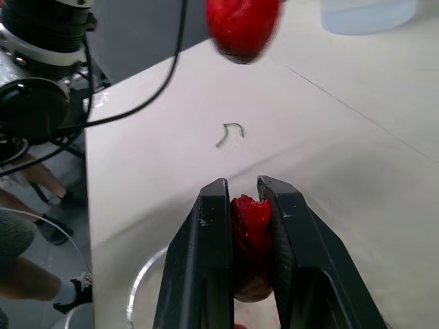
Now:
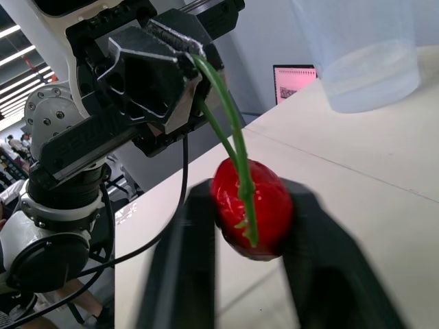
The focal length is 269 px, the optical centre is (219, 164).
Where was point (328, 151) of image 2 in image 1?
[309, 69]
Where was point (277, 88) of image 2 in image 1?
out of view
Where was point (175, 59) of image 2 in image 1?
moved
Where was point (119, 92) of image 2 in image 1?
moved
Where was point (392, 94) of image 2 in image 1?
[385, 21]
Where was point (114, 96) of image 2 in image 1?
moved
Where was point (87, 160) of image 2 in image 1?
moved
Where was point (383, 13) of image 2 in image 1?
out of view
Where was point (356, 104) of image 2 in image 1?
[348, 25]
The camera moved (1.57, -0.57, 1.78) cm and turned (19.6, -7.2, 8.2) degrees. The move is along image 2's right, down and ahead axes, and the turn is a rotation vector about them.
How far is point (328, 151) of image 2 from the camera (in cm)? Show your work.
Match in image 1: (309, 69)
Lens distortion: small
Corrected for the turn = (309, 69) rotated by (-19.6, 7.2, -8.2) degrees = (333, 149)
Parallax in x = 333 − 328 = 5 px, too small to triangulate
Estimated depth ≈ 43.5 cm
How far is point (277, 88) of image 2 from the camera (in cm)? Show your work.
Match in image 1: out of view, so can't triangulate
Estimated depth ≈ 101.0 cm
